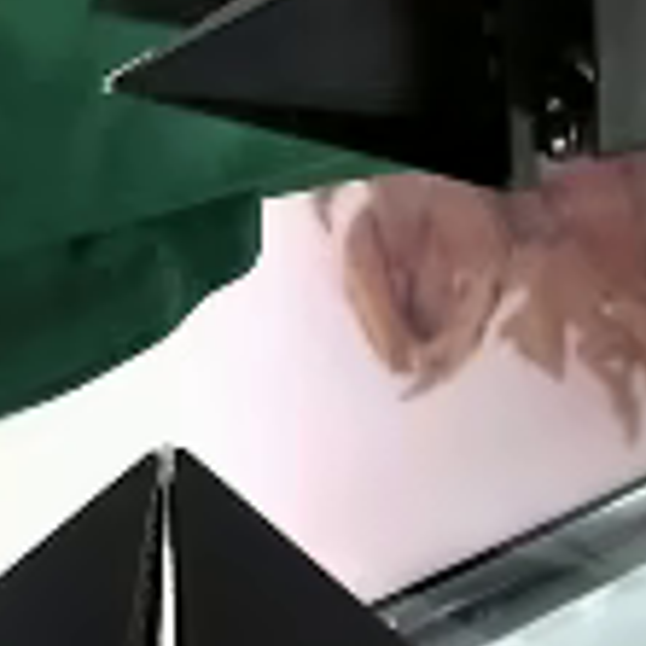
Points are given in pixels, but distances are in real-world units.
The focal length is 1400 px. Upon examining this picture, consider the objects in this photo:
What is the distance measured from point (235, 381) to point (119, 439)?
51mm

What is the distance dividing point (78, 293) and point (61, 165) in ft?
0.157

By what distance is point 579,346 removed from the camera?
23.93 inches

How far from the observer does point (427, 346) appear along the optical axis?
559 millimetres

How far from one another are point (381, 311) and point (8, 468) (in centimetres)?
16.4

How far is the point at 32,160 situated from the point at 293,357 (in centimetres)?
14.1

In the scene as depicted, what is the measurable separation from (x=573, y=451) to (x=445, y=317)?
0.291 feet

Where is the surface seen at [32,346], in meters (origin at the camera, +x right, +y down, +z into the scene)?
(-0.095, 0.008, 0.452)

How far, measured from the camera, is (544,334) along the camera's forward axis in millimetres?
596

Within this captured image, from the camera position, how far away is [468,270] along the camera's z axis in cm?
57.3

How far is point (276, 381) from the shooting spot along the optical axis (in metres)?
0.518

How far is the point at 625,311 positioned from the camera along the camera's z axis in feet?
2.051

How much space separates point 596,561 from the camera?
61.0 centimetres

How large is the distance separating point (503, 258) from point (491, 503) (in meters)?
0.100

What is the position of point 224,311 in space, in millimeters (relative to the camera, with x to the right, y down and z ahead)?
(-36, -4, 506)

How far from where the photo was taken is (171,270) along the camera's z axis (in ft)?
1.561

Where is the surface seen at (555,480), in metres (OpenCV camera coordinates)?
(0.096, 0.065, 0.598)

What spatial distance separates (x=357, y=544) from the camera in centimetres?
53.8
